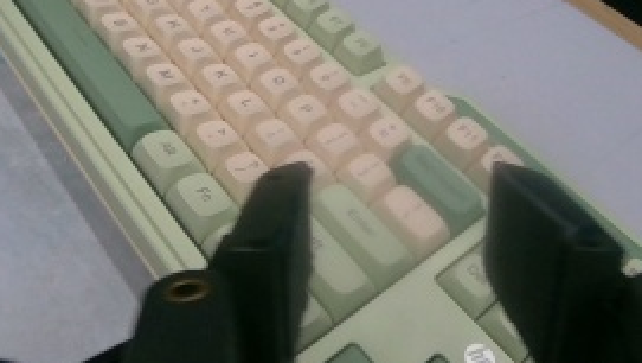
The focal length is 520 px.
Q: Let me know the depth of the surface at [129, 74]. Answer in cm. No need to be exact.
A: 21 cm
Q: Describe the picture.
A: A robot's dark gripper fingers are open above a green keyboard with peach and green keys, resting on a pale surface.
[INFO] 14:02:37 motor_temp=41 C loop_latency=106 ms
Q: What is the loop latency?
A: 106 ms
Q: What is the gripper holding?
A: nothing
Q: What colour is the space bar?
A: green
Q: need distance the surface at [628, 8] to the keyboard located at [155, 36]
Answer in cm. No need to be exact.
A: 177 cm
